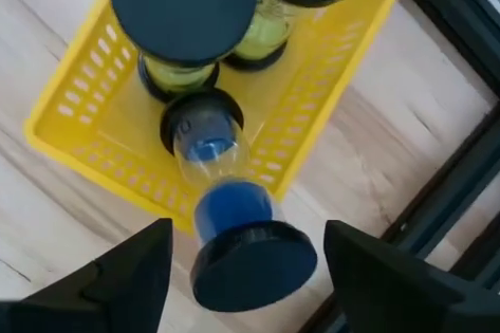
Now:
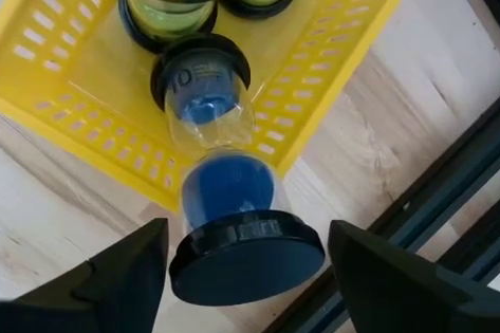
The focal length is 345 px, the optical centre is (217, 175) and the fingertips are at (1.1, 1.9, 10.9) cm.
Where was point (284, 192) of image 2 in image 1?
[281, 211]
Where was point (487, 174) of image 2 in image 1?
[476, 191]
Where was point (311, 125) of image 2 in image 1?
[301, 154]
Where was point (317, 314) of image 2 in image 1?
out of view
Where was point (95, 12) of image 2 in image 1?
[119, 75]
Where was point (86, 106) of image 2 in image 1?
[111, 149]
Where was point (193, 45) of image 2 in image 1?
[194, 98]
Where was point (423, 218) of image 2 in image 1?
[420, 235]
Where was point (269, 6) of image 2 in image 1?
[263, 60]
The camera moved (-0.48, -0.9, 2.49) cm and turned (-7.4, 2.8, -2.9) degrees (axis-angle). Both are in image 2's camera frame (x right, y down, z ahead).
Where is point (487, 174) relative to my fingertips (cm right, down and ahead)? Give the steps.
Same point in image 1: (476, 191)
Lens distortion: small
Without the rotation = (476, 191) rotated by (7.4, -2.8, 2.9) degrees = (451, 159)
Parallax in x = 451 - 487 = -36 px
Pixels from centre = 451 - 217 = 234 px
Depth = (focal length · move right - pixels from centre · move ahead) / parallax = (345 · (-0.48) - 234 · 2.49) / (-36) = (-165.6 - 582.66) / (-36) = -748.26 / (-36) = 20.8 cm
Right of the camera ≈ 16.5 cm
Down from the camera ≈ 0.0 cm
Offset = (right, down, depth) - fingertips = (16.5, 0.0, 20.8) - (1.1, 1.9, 10.9) = (15.4, -1.9, 9.9) cm
Would the fingertips close on that exact spot? no
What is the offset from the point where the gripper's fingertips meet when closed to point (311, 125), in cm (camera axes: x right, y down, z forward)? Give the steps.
Same point in image 1: (301, 154)
Lens distortion: small
Without the rotation = (301, 154) rotated by (7.4, -2.8, 2.9) degrees = (287, 113)
Parallax in x = 287 - 311 = -24 px
Pixels from centre = 287 - 217 = 70 px
Depth = (focal length · move right - pixels from centre · move ahead) / parallax = (345 · (-0.48) - 70 · 2.49) / (-24) = (-165.6 - 174.3) / (-24) = -339.9 / (-24) = 14.2 cm
Right of the camera = (x - centre x) · depth / focal length = (311 - 217) · 14.2 / 345 = 3.9 cm
Down from the camera = (y - centre y) · depth / focal length = (125 - 175) · 14.2 / 345 = -2.1 cm
Offset = (right, down, depth) - fingertips = (3.9, -2.1, 14.2) - (1.1, 1.9, 10.9) = (2.8, -4.0, 3.3) cm
Would the fingertips close on that exact spot? no
